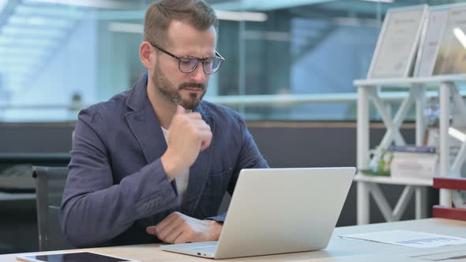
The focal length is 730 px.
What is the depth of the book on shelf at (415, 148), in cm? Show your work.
Opposite edges: (388, 147), (436, 150)
True span: about 23.4 cm
Apparent span = sqrt((436 - 388)^2 + (150 - 147)^2) = 48 px
Distance from the camera = focal length * true span / apparent span = 730 * 23.4 / 48 = 355.9 cm
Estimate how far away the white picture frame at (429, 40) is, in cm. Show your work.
Opposite edges: (440, 5), (420, 76)
True span: about 36.1 cm
Apparent span = sqrt((440 - 420)^2 + (76 - 5)^2) = 74 px
Distance from the camera = focal length * true span / apparent span = 730 * 36.1 / 74 = 356.1 cm
